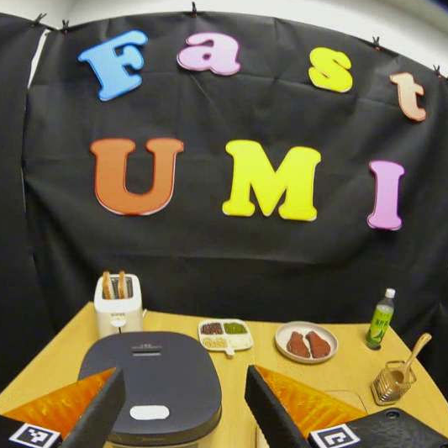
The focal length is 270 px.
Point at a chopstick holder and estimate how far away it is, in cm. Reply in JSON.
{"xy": [393, 382], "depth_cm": 42.4}
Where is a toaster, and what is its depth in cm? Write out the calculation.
Location: (118, 303)
Opposite edges: (94, 306), (142, 299)
Apparent span = sqrt((142 - 94)^2 + (306 - 299)^2) = 49 px
Actual span ≈ 11.7 cm
Depth = focal length * actual span / apparent span = 270 * 11.7 / 49 = 64.5 cm
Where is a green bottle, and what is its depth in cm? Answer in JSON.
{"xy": [379, 321], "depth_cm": 64.1}
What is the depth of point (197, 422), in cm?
27.1
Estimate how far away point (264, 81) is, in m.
0.708
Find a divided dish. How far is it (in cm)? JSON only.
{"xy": [225, 334], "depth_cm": 74.3}
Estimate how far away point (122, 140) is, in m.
0.802
